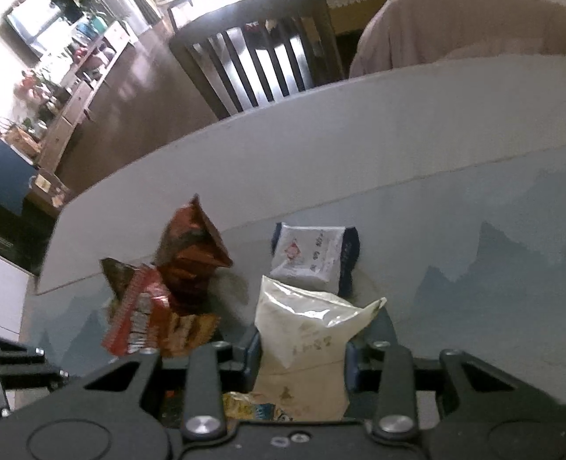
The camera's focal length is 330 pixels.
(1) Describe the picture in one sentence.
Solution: A black gripper reaches over a pale table with several shiny snack-like packets on it, with a slatted chair and a cluttered shelf in the background.
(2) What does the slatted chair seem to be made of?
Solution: Dark wood
(3) Find the distance between the table at pixel (484,201) and the camera. In centimeters, please. Answer in JSON.
Solution: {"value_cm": 25.7}
(4) Camera-wise, the spot at (169,133) or the spot at (440,208), which is closer? Answer in JSON.
Solution: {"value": "spot at (440,208)"}
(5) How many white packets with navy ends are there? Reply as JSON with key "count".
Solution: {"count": 1}
(6) What depth does the camera see the white pouch at pixel (308,324) at in centimeters? Answer in JSON.
Solution: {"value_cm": 12.4}
